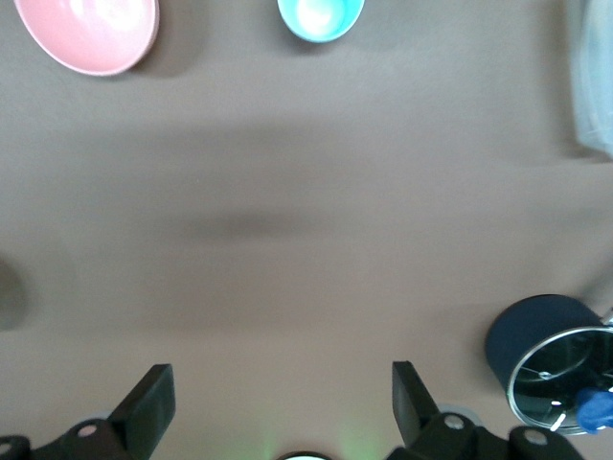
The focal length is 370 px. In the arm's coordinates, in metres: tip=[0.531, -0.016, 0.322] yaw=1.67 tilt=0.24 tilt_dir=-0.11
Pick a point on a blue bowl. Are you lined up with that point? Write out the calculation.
Blue bowl: pixel (318, 21)
Spot straight below the gripper: (310, 189)
Offset right in the image ≈ 0.009 m
Offset up in the image ≈ 0.187 m
Image right, in the arm's axes = (cos(yaw), sin(yaw)) = (cos(1.67), sin(1.67)) = (-0.099, 0.995)
Image up, in the arm's axes = (-sin(yaw), cos(yaw)) = (-0.995, -0.099)
Move = offset right · image right + offset up · image up = 0.009 · (-0.099, 0.995) + 0.187 · (-0.995, -0.099) = (-0.187, -0.010) m
Target = tip + move = (0.531, -0.016) + (-0.187, -0.010) = (0.344, -0.026) m
Length of the move = √((-0.187)² + (-0.010)²) = 0.187 m
Lined up (within 0.02 m)? 0.187 ≥ 0.02, so no
